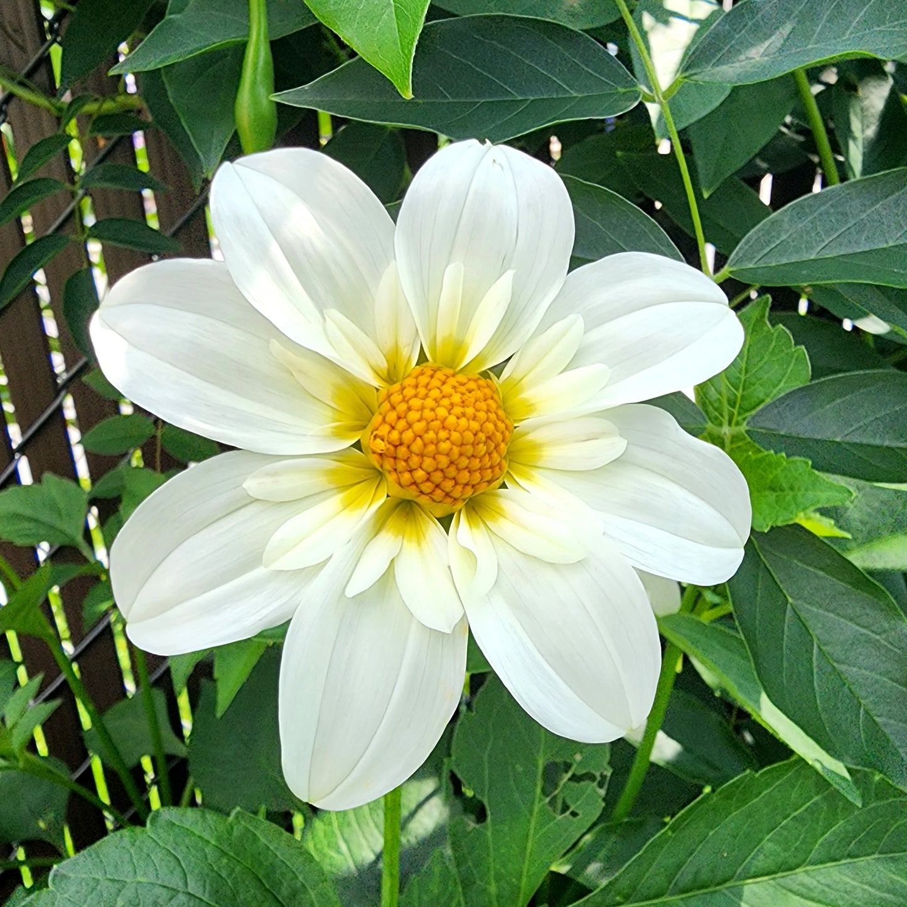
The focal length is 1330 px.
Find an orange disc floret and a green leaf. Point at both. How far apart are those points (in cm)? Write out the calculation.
Orange disc floret: at (439, 435), depth ≈ 19.0 cm
Green leaf: at (483, 81), depth ≈ 21.0 cm
Gap in the image plane ≈ 5.6 cm
Depth gap = 21.0 - 19.0 = 2.0 cm
Straight-line distance = sqrt(gap in the image plane^2 + depth gap^2) = sqrt(5.6^2 + 2.0^2) = 5.9 cm
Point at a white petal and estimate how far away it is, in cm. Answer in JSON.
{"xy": [217, 362], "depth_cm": 18.4}
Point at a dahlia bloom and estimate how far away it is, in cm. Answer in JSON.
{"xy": [418, 454], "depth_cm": 19.3}
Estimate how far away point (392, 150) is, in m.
0.276
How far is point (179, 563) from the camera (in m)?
0.183
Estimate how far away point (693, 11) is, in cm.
22.7
